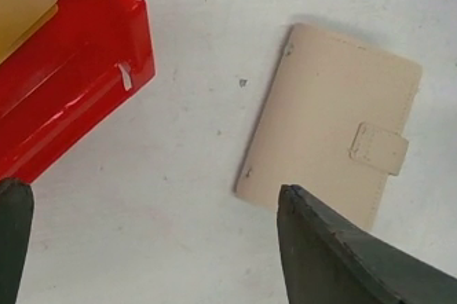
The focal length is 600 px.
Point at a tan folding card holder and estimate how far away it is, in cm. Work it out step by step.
Pixel: (326, 146)
Edges: (264, 107), (403, 156)
Size in the image = √((403 - 264)² + (156 - 107)²) = 147 px
Real size ≈ 8.4 cm
Depth = focal length × real size / size in the image = 600 × 8.4 / 147 = 34.3 cm
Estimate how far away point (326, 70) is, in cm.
33.6
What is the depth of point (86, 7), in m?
0.259
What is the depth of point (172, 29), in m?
0.317
